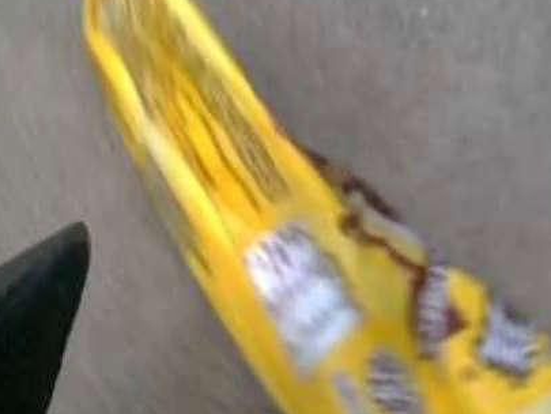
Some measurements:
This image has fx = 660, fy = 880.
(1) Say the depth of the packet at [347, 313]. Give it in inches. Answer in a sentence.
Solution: The range from the camera to the packet at [347, 313] is 7.8 in.
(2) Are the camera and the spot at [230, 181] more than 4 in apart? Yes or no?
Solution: Yes
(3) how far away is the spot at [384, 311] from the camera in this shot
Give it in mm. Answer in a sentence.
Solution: The estimated depth of the spot at [384, 311] from the camera is 199 mm.
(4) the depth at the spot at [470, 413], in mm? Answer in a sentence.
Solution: The spot at [470, 413] has a depth from the camera of 194 mm.
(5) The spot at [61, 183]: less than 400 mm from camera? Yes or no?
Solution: Yes
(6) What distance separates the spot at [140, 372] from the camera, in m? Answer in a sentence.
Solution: Seen from the camera, the spot at [140, 372] lies at a depth of 0.194 m.
